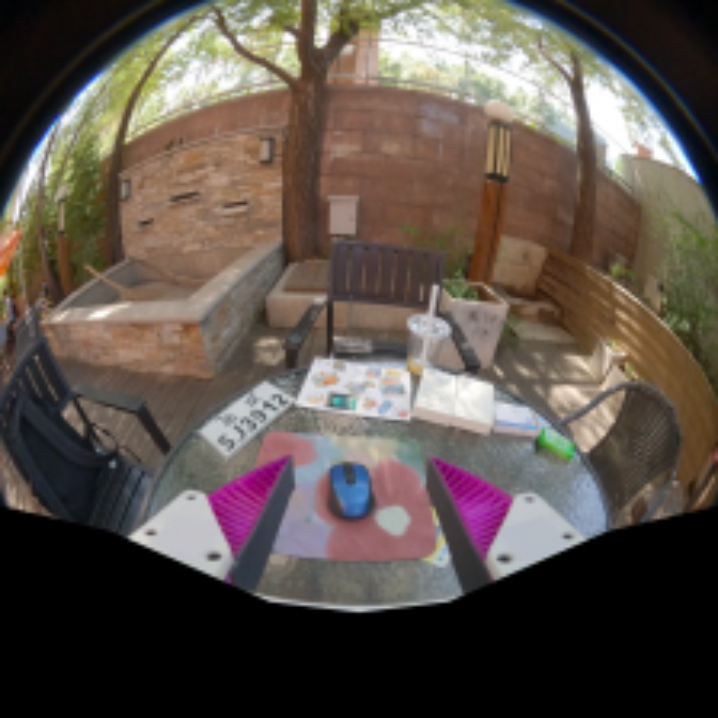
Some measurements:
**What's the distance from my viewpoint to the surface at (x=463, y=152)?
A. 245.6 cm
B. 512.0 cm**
A

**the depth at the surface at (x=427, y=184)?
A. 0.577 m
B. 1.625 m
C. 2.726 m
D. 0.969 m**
C

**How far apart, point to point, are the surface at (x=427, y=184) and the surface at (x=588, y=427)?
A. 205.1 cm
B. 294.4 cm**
B

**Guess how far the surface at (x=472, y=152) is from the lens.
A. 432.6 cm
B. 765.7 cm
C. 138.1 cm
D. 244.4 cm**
D

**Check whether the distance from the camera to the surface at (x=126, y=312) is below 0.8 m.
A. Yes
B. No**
B

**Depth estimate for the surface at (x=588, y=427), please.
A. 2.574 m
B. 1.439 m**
B

